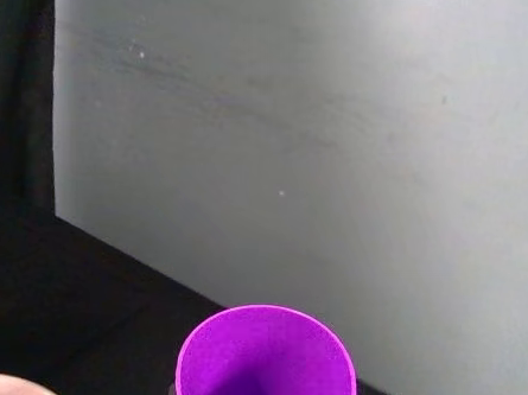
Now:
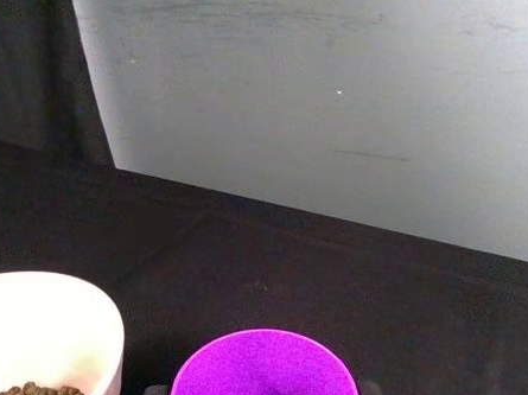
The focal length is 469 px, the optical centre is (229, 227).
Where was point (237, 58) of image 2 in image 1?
[200, 135]
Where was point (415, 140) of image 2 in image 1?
[338, 251]
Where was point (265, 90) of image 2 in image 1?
[218, 170]
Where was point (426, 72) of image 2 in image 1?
[358, 199]
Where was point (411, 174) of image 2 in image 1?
[328, 278]
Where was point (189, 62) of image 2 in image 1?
[153, 122]
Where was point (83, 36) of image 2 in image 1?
[54, 64]
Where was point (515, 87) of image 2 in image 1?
[424, 232]
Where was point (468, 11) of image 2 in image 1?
[401, 162]
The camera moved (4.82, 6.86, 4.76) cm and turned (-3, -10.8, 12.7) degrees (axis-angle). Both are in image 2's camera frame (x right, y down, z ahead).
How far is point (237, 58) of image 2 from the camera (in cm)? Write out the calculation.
In image 1: (200, 135)
Lens distortion: small
With the camera's turn undone = (200, 135) rotated by (3, 10.8, -12.7) degrees = (266, 108)
Parallax in y = 108 − 58 = 50 px
Pixels from centre = 108 − 227 = -119 px
Depth = (focal length × move down − pixels from centre × move ahead) ÷ parallax = (469 × 6.86 − (-119) × 4.76) ÷ 50 = (3217.34 − (-566.44)) ÷ 50 = 3783.78 ÷ 50 = 75.7 cm
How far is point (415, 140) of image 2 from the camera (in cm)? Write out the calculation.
In image 1: (338, 251)
Lens distortion: small
With the camera's turn undone = (338, 251) rotated by (3, 10.8, -12.7) degrees = (436, 191)
Parallax in y = 191 − 140 = 51 px
Pixels from centre = 191 − 227 = -36 px
Depth = (focal length × move down − pixels from centre × move ahead) ÷ parallax = (469 × 6.86 − (-36) × 4.76) ÷ 51 = (3217.34 − (-171.36)) ÷ 51 = 3388.7 ÷ 51 = 66.4 cm
